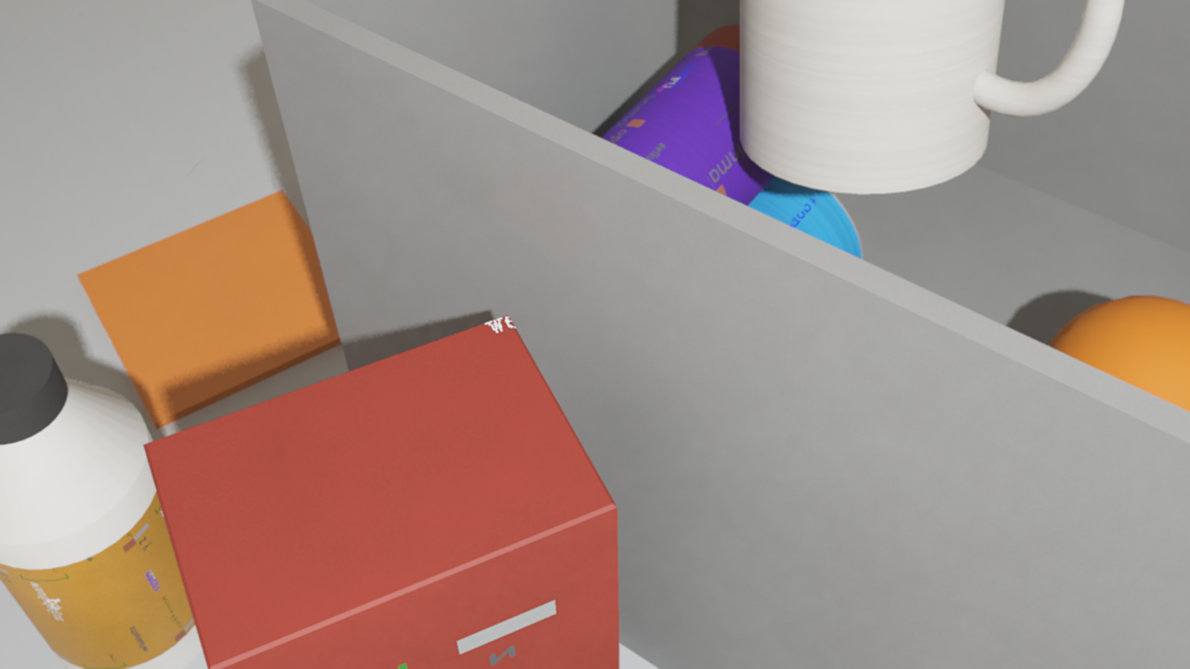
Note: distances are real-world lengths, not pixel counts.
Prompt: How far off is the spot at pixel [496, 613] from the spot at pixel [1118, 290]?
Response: The vector from the spot at pixel [1118, 290] to the spot at pixel [496, 613] has a length of 36.3cm.

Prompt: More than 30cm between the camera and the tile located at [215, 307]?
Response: Yes

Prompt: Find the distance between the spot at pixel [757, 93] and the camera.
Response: In camera coordinates, the spot at pixel [757, 93] has a depth of 39.5cm.

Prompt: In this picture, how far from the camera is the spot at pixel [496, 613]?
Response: The range from the camera to the spot at pixel [496, 613] is 29.0cm.

